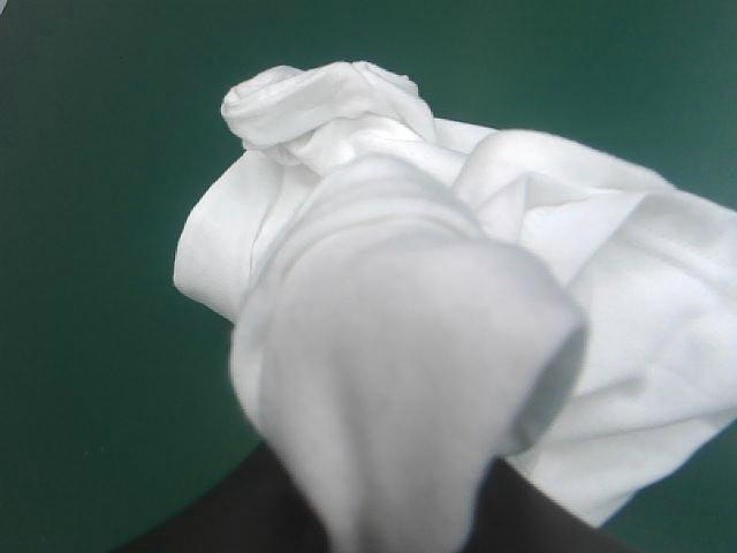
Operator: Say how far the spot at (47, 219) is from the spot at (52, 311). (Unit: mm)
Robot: 71
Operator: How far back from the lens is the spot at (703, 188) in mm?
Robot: 210
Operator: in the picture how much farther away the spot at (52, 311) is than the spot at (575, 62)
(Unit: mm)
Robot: 128
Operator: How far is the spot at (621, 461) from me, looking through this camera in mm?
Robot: 185
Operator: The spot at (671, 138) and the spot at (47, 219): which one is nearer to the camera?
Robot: spot at (671, 138)
